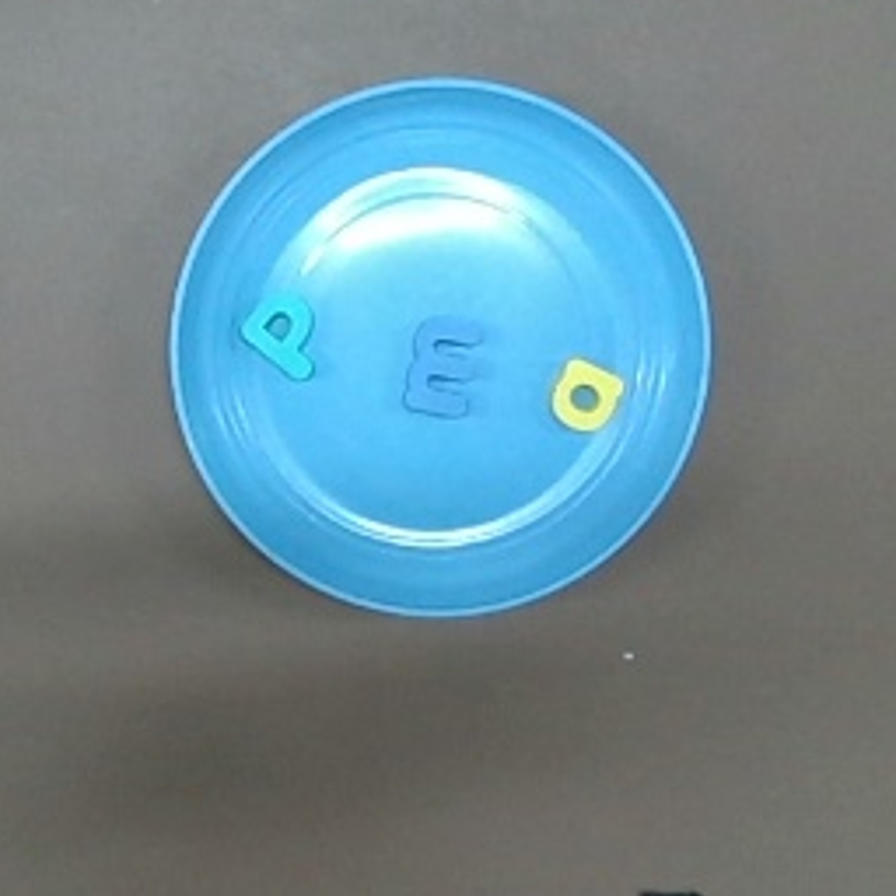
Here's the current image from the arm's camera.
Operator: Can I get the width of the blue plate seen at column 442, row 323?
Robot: 198 millimeters
